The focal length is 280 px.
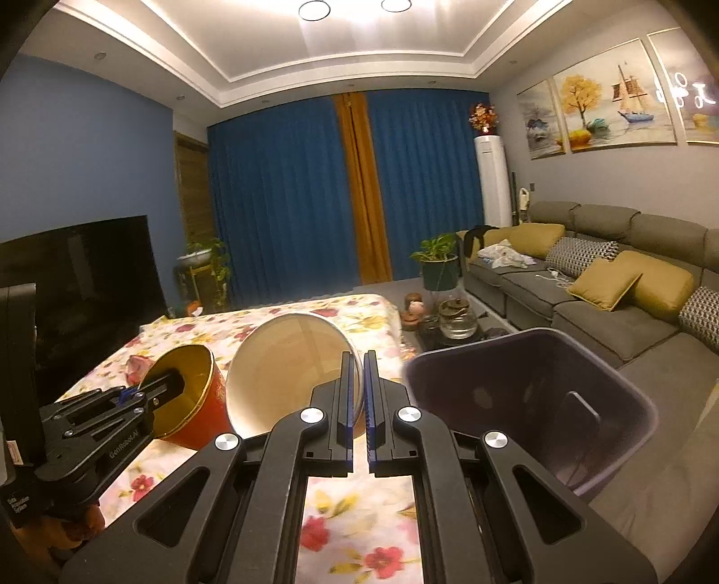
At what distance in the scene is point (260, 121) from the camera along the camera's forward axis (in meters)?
2.747

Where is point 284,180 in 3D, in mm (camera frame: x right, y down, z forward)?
(-854, -1322, 2965)

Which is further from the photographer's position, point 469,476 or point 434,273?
point 434,273

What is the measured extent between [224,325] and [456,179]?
3143mm

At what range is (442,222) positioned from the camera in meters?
3.142

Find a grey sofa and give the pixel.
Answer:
[610, 329]

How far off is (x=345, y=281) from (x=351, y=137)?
5.681 feet

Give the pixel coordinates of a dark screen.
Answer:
(77, 279)

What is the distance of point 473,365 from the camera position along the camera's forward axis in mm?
321

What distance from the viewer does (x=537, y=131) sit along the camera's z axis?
2.086 metres

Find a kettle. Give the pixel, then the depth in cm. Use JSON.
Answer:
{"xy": [454, 319], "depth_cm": 94.0}

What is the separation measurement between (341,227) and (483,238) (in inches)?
62.28

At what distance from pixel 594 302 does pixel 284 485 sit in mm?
1685

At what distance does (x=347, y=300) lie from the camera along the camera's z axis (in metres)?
0.745

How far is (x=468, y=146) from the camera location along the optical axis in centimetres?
288.5

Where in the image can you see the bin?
[629, 391]

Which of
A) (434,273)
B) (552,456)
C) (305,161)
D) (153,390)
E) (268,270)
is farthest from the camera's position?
(268,270)

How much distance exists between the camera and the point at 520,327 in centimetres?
171.6

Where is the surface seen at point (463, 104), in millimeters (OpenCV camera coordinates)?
(1345, -2397, 2733)

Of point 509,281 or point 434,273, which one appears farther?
point 509,281

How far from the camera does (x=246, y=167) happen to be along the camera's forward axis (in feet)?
9.475

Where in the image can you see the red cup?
(193, 404)
